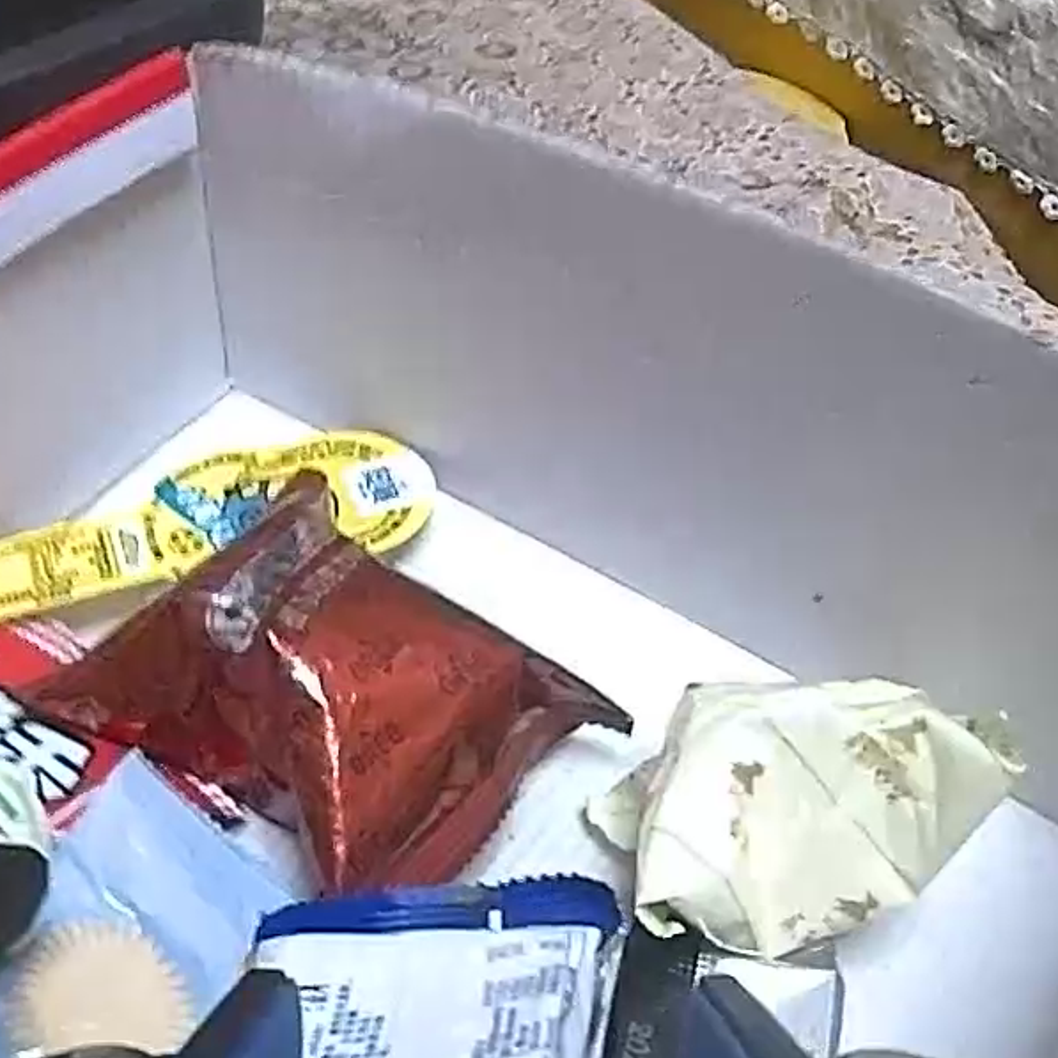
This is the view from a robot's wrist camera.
What's the depth of the box near (715, 443) in this frame?
(A) 270 millimetres (B) 478 millimetres
A
For my lab report, what is the width of the pale wrapper?
(A) 64 millimetres (B) 118 millimetres
A
